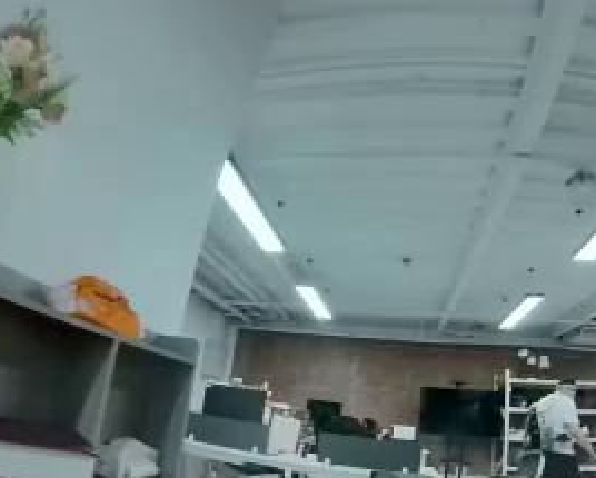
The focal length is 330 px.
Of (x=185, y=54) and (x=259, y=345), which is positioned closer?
(x=185, y=54)

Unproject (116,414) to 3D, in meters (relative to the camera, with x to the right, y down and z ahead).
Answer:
(-0.410, 0.369, 0.632)

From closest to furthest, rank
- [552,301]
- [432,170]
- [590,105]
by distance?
[590,105], [432,170], [552,301]

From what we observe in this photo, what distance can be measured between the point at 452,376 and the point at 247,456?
3.543 metres

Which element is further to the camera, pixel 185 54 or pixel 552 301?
pixel 552 301

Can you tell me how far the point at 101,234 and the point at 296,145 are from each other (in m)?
2.001

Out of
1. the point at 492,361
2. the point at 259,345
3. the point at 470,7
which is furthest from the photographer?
the point at 259,345

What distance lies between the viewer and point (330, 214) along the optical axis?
3188 millimetres

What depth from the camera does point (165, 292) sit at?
0.853 metres

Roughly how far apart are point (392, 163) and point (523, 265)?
214.3cm

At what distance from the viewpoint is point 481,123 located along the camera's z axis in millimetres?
1982

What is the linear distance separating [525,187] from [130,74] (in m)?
2.672

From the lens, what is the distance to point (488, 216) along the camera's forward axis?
246.4 cm

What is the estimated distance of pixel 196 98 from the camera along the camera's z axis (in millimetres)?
1018

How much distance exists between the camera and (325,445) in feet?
7.464

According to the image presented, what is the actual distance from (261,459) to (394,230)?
240.3 centimetres

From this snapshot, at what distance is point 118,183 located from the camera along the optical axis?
0.715 metres

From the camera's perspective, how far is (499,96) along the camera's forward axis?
1.774m

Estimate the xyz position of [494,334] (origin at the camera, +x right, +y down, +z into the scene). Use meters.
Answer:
(3.070, 1.415, 4.540)

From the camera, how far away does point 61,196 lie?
1.873 feet

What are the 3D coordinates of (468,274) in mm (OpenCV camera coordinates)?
(1822, 340, 3316)

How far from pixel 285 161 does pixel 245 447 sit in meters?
2.329
